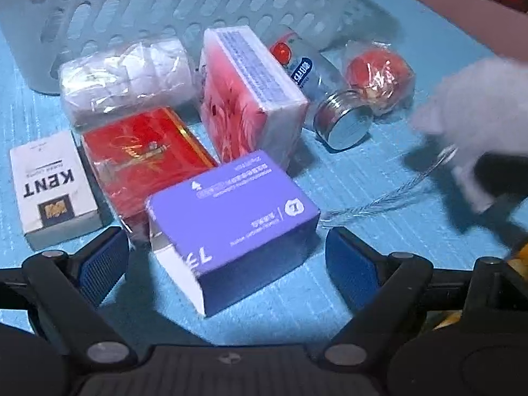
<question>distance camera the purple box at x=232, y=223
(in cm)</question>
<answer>14.0cm</answer>
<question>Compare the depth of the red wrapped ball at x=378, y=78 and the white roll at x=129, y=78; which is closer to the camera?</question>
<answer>the white roll</answer>
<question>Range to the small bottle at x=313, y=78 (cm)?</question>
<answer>22.1cm</answer>
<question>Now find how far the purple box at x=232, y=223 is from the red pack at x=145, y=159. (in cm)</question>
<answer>6.2cm</answer>
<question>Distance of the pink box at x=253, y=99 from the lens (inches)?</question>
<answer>6.6in</answer>
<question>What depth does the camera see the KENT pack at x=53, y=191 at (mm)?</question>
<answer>174mm</answer>
